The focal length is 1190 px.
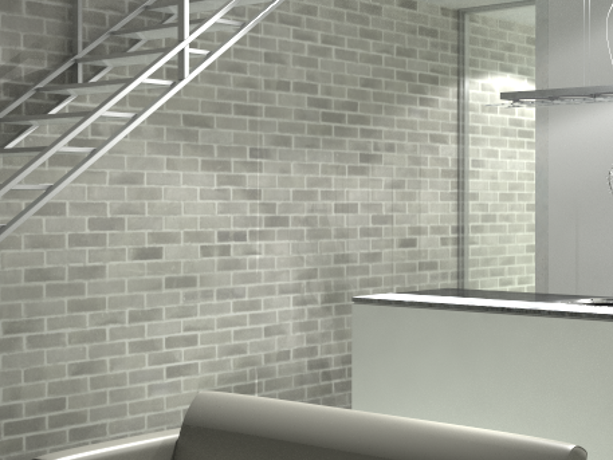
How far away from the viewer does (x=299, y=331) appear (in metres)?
7.87

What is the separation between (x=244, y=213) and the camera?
24.5 feet

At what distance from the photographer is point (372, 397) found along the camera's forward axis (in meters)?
6.47

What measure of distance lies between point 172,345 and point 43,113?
1591 millimetres

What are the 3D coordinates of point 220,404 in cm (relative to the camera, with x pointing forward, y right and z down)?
(487, -35, 71)

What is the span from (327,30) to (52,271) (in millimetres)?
2683

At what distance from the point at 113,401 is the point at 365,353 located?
1.45 metres

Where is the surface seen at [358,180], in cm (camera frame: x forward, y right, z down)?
(828, 37, -35)

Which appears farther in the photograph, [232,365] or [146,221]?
[232,365]

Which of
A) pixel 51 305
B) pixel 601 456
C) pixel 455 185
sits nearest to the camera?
pixel 601 456

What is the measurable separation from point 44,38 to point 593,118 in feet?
11.4

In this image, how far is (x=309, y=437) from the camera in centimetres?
448

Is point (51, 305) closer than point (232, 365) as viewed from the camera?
Yes

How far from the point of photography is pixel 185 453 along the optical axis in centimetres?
488

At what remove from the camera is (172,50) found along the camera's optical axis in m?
5.83

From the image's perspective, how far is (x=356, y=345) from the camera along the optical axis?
6538mm

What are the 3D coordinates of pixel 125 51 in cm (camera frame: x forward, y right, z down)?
(670, -101, -100)

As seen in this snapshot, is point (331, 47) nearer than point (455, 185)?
Yes

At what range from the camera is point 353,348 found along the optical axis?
6553 mm

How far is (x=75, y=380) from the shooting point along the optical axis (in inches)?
259

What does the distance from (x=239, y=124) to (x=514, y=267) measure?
2.58 meters

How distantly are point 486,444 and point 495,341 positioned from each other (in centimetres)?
196

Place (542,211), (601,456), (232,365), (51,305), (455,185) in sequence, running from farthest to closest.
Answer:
(455,185) → (542,211) → (232,365) → (51,305) → (601,456)
